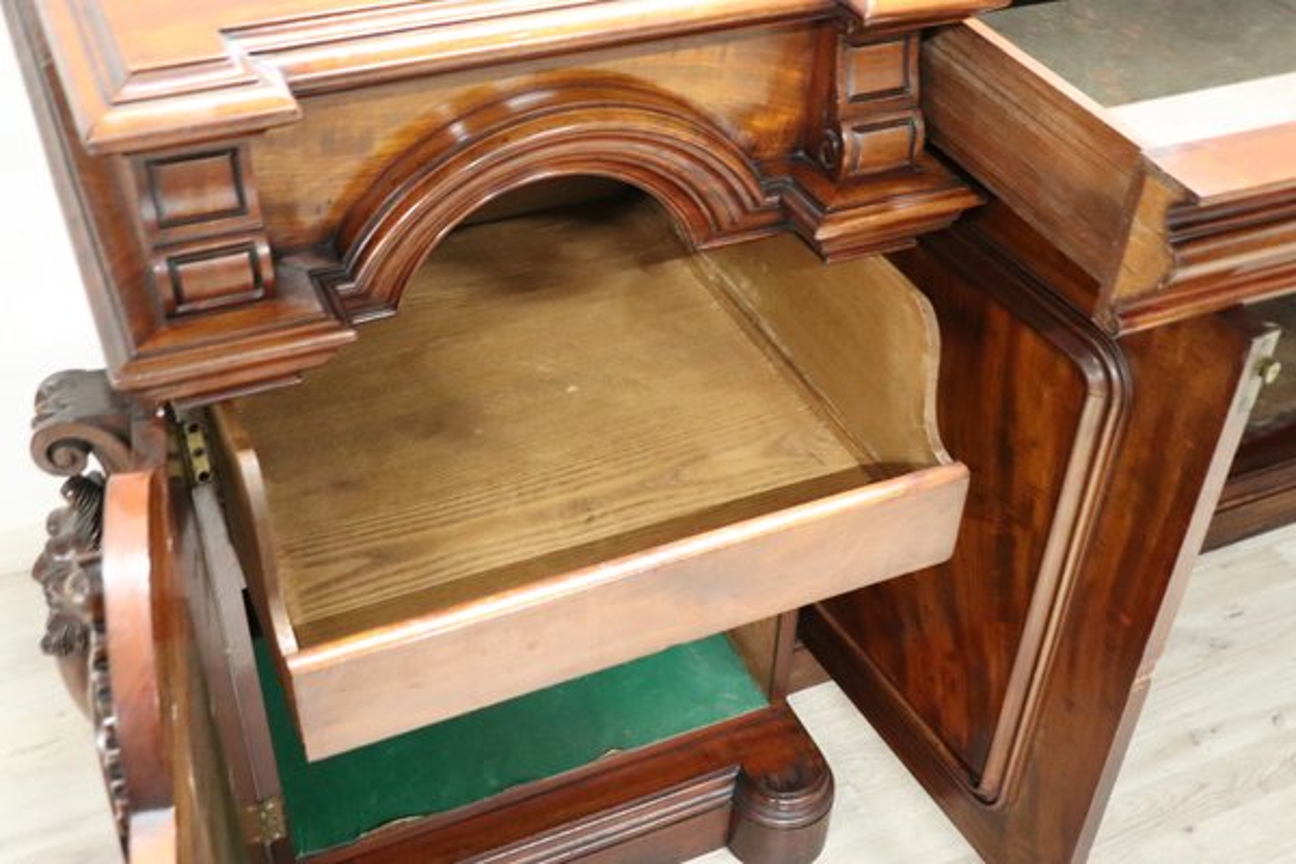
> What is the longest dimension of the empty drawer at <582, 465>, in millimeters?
Approximately 450 millimeters
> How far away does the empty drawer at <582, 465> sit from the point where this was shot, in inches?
Approximately 53 inches
